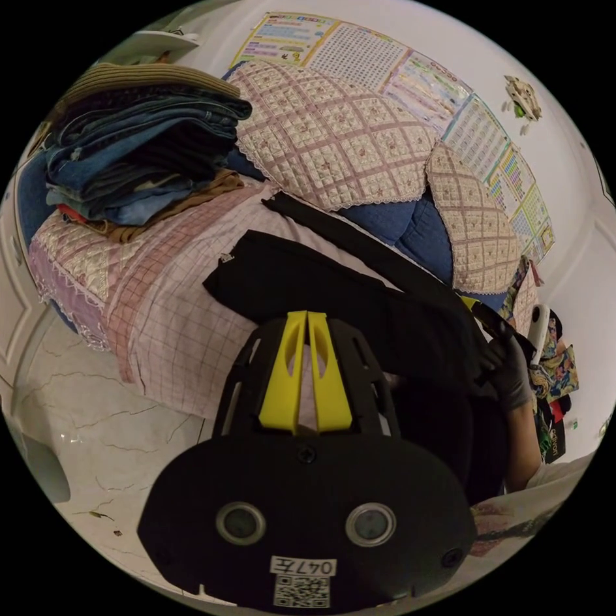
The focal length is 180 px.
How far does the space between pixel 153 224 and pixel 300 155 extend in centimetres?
70.6

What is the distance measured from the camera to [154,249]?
0.995ft

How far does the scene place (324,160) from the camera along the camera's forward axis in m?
0.71

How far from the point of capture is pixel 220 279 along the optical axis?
0.31 meters

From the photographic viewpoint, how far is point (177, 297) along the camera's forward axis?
27.2cm

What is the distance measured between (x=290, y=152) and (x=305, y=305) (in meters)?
0.79

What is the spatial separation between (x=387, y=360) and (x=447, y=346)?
0.34 metres

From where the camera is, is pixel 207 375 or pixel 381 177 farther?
pixel 381 177

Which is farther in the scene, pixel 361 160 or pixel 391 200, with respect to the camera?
pixel 391 200

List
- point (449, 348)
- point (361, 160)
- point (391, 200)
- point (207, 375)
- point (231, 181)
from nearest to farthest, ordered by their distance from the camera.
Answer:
1. point (207, 375)
2. point (449, 348)
3. point (231, 181)
4. point (361, 160)
5. point (391, 200)

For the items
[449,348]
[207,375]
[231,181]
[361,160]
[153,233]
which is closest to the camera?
[207,375]

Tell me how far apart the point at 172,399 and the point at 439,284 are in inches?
52.05

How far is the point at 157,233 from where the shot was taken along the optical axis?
335 millimetres

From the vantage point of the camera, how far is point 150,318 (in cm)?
24.1

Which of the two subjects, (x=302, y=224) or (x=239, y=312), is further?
(x=302, y=224)

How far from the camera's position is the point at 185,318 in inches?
10.53

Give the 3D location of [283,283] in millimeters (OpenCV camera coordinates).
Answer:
(-51, -52, 383)

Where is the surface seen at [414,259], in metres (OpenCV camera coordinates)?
(0.679, -0.315, 1.045)

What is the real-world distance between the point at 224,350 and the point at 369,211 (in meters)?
0.93

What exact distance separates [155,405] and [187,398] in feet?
2.36

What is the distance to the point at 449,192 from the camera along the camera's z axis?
0.79 meters

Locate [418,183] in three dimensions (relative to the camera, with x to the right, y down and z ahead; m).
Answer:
(0.632, -0.720, 0.801)

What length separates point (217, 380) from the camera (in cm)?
27.6
